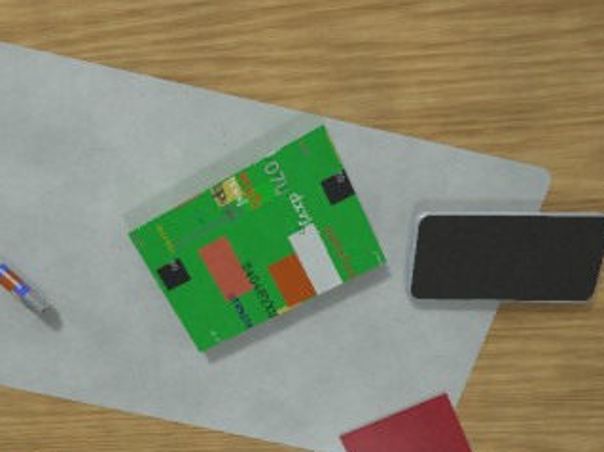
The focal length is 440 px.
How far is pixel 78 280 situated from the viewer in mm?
343

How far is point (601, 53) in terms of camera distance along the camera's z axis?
1.253 ft

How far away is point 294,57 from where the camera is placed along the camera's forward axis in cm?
34.7

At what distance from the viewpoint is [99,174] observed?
0.334 m
